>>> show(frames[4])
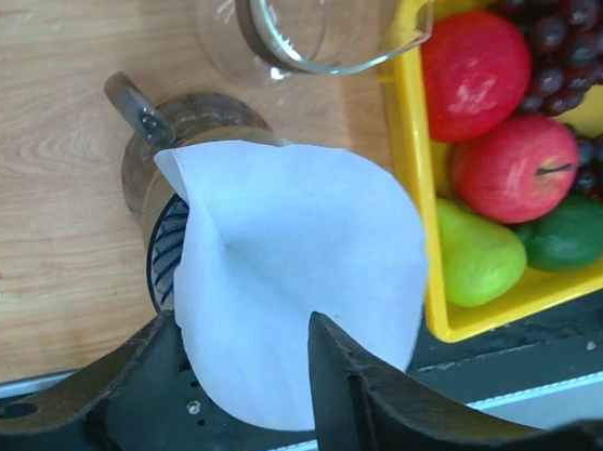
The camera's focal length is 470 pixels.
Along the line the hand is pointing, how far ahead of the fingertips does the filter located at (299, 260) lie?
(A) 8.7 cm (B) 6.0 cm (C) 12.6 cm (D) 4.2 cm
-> (D)
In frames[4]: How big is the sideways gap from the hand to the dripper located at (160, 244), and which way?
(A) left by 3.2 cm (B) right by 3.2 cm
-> (A)
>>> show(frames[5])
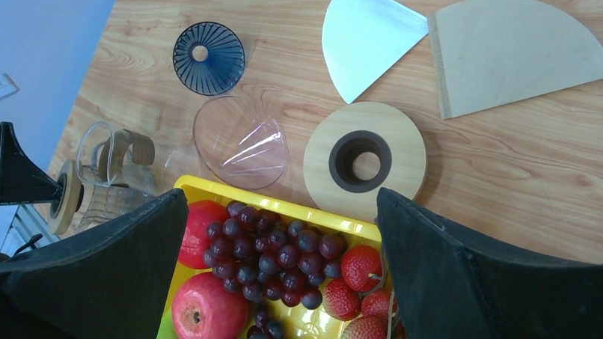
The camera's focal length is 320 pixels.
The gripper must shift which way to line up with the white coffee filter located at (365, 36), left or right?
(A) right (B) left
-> (A)
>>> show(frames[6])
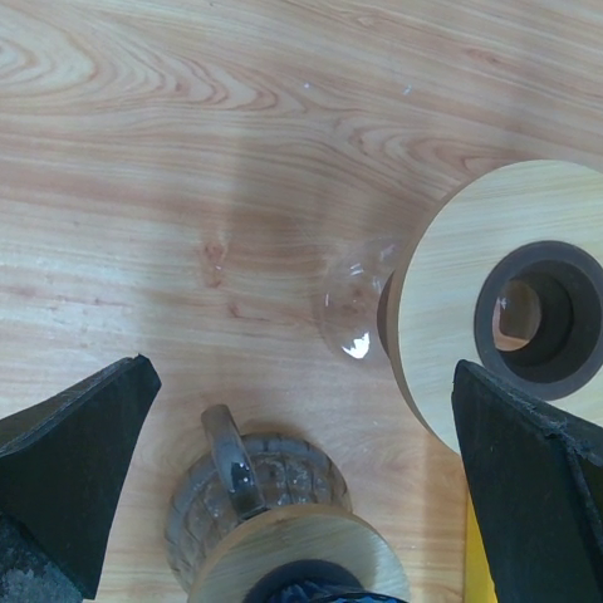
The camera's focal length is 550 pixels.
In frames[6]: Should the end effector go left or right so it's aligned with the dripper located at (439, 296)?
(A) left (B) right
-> (B)
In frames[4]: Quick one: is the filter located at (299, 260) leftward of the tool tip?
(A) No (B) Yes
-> (A)
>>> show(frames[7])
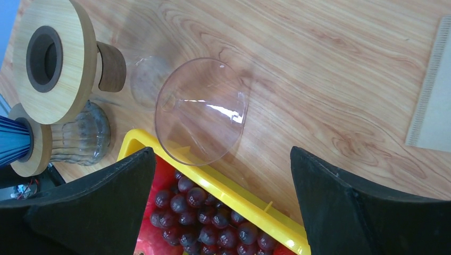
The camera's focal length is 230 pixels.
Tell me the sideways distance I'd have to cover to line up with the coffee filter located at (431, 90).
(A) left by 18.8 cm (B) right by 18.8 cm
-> (B)
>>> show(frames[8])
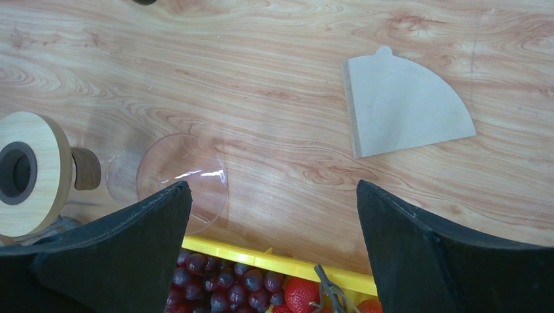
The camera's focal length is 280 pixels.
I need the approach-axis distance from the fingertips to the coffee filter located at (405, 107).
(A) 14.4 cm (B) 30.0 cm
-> (A)
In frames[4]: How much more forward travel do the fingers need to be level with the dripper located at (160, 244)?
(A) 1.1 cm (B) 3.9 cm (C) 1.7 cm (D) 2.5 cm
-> (B)
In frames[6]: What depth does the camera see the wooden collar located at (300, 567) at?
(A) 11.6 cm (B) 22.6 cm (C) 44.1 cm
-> (B)
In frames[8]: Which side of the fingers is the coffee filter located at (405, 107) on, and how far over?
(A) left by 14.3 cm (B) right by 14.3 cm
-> (B)
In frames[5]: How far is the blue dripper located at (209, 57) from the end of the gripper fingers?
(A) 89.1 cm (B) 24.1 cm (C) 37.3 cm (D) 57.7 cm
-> (C)
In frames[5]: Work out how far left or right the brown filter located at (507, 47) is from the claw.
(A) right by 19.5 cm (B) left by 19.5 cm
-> (A)
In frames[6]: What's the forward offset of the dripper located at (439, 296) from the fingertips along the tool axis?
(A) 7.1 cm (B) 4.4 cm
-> (B)
